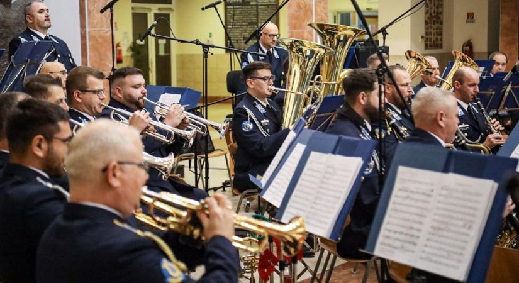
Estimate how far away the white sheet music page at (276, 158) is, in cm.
353.7
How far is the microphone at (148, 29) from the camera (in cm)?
629.7
